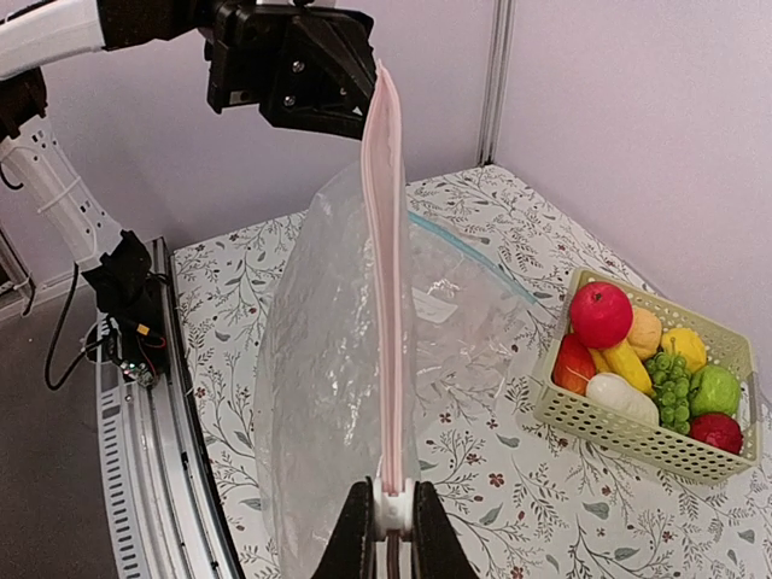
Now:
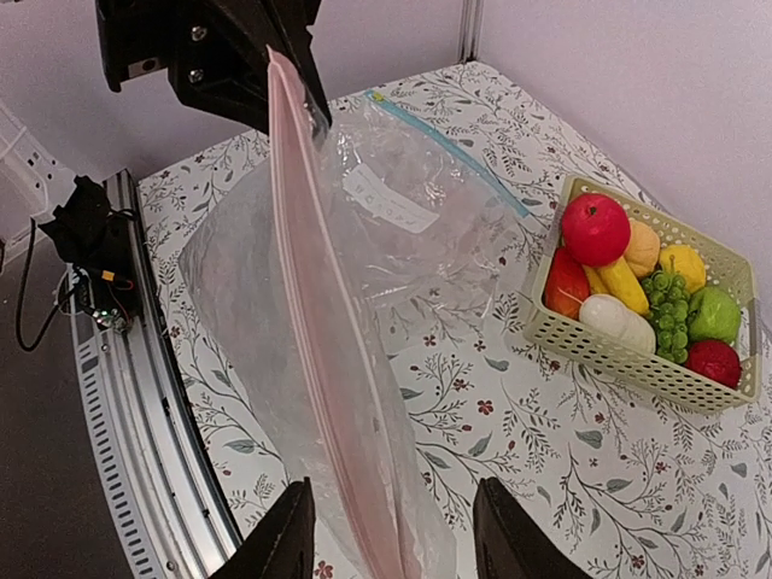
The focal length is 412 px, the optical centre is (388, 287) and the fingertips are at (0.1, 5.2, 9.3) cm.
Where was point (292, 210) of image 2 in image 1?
[383, 234]
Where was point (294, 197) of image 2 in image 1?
[385, 222]
